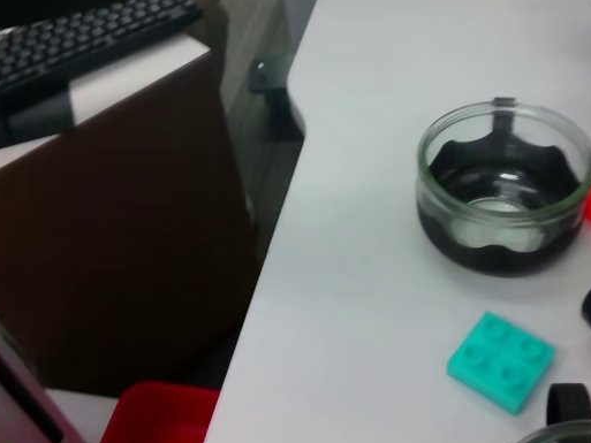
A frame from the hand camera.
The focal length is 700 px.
Depth-wise, the surface at <98, 50> exceeds the teal block at <502, 361> by 54.7 centimetres.
Depth-wise, the surface at <533, 2> exceeds the teacup at <506, 186> by 10.9 centimetres.
Depth-wise, the keyboard at <67, 39> exceeds the surface at <304, 328> by 52.8 centimetres.
The distance of the surface at <467, 61> from the teacup at <506, 186> is about 11.2 centimetres.
Between the surface at <213, 353> and the surface at <233, 365>, the lens is nearest to the surface at <233, 365>.
In the depth comparison of the surface at <467, 61> and the surface at <158, 358>, the closer one is the surface at <467, 61>.
